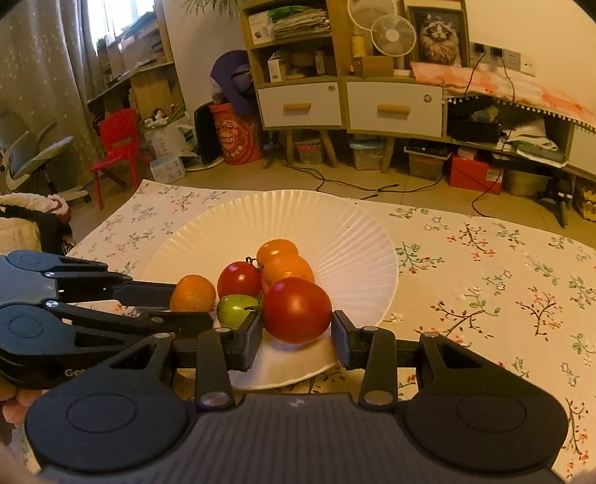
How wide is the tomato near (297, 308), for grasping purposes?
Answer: 3.7 centimetres
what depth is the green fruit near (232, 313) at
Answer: 18.5 centimetres
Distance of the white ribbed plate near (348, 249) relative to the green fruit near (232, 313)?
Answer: 10.8 centimetres
